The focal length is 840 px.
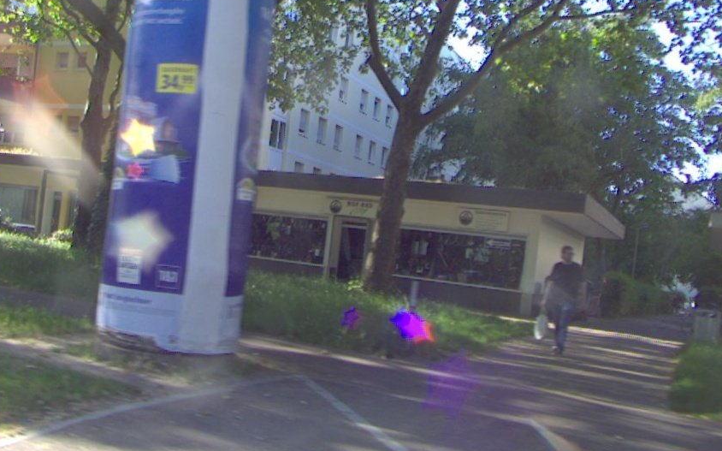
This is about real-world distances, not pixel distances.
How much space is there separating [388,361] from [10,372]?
16.7 ft

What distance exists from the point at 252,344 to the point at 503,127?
30942 millimetres

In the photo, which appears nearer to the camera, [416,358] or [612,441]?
[612,441]

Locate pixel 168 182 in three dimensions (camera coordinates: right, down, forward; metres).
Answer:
(-1.84, -0.39, 7.86)

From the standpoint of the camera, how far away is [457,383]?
9444mm

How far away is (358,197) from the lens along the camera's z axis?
28.0 metres

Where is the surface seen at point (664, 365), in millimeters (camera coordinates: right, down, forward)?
(5181, 2362, 15544)

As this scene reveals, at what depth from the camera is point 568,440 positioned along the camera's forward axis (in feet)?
24.4

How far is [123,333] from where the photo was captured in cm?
787

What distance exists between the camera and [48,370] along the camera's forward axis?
6.92 metres

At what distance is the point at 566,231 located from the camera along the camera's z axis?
32132 millimetres

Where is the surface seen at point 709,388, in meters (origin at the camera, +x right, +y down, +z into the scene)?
(3.91, 1.80, 10.25)

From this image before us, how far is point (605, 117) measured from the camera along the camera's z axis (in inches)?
1678

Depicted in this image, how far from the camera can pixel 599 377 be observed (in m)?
12.0

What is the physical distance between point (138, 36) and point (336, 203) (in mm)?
21596

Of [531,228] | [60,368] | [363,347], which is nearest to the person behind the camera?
[60,368]

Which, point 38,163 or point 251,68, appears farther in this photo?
point 38,163

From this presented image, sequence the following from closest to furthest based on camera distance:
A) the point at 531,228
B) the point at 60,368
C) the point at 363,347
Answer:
the point at 60,368 → the point at 363,347 → the point at 531,228

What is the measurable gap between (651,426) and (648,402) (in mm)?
1900

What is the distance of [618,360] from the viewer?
15294mm

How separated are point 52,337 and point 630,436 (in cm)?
593

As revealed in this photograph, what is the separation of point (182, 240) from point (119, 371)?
52.1 inches

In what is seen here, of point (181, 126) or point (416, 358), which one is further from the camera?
point (416, 358)
